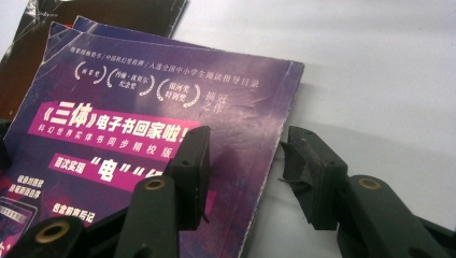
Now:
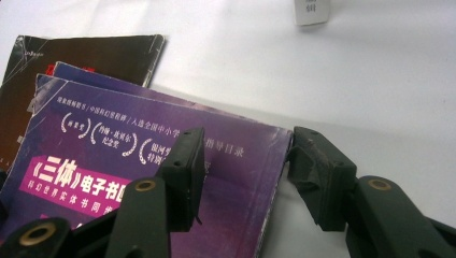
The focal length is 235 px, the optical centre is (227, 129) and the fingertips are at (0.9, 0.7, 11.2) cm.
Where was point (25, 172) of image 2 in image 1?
[34, 117]
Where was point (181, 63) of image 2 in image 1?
[202, 21]
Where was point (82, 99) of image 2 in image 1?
[97, 49]
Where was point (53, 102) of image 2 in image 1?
[65, 52]
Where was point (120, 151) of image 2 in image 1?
[138, 91]
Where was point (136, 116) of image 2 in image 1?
[153, 61]
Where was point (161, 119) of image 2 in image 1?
[180, 61]
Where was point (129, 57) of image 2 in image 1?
[150, 14]
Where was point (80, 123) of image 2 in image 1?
[95, 70]
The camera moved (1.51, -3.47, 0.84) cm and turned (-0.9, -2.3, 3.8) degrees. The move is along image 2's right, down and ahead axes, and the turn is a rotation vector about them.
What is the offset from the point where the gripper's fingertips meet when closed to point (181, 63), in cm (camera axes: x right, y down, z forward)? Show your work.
In image 1: (202, 21)
Lens distortion: small
With the camera's turn undone = (202, 21) rotated by (0.9, 2.3, -3.8) degrees = (204, 19)
Shift in y = 19 − 63 = -44 px
Pixels from centre = 19 − 129 = -110 px
Depth = (focal length × move down − pixels from centre × move ahead) / shift = (235 × (-3.47) − (-110) × 0.84) / (-44) = (-815.45 − (-92.4)) / (-44) = -723.05 / (-44) = 16.4 cm
Right of the camera = (x − centre x) × depth / focal length = (181 − 227) × 16.4 / 235 = -3.2 cm
Down from the camera = (y − centre y) × depth / focal length = (63 − 129) × 16.4 / 235 = -4.6 cm
From the fingertips = (right, down, depth) − fingertips = (-3.2, -4.6, 16.4) − (0.9, 0.7, 11.2) = (-4.1, -5.3, 5.2) cm
Between the fingers? no
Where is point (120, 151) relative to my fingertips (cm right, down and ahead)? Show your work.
In image 1: (138, 91)
Lens distortion: small
With the camera's turn undone = (138, 91) rotated by (0.9, 2.3, -3.8) degrees = (146, 93)
Shift in y = 93 − 151 = -58 px
Pixels from centre = 93 − 129 = -36 px
Depth = (focal length × move down − pixels from centre × move ahead) / shift = (235 × (-3.47) − (-36) × 0.84) / (-58) = (-815.45 − (-30.24)) / (-58) = -785.21 / (-58) = 13.5 cm
Right of the camera = (x − centre x) × depth / focal length = (120 − 227) × 13.5 / 235 = -6.1 cm
Down from the camera = (y − centre y) × depth / focal length = (151 − 129) × 13.5 / 235 = 1.3 cm
From the fingertips = (right, down, depth) − fingertips = (-6.1, 1.3, 13.5) − (0.9, 0.7, 11.2) = (-7.0, 0.6, 2.3) cm
Between the fingers? no
